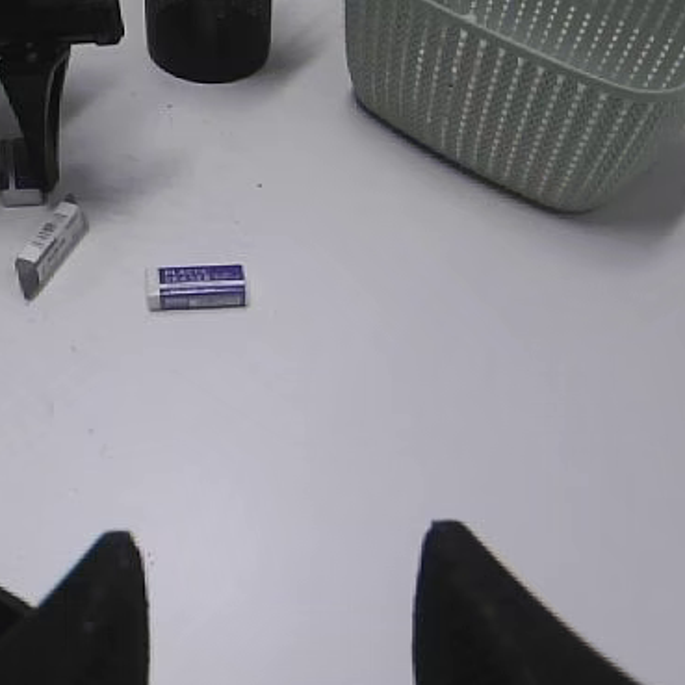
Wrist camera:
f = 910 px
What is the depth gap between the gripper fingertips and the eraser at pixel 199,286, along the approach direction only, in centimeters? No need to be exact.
32 cm
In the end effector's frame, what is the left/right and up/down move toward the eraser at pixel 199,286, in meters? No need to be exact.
0.04 m left / 0.05 m down
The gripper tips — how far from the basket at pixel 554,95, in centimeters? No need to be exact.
39 cm
